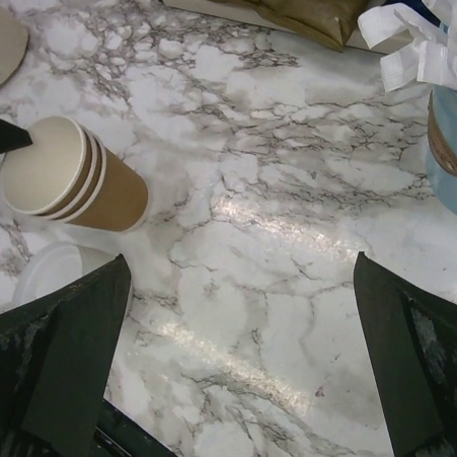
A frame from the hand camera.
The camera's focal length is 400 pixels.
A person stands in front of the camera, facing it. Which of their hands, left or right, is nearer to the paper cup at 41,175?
Right
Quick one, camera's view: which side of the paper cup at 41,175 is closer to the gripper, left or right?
Right
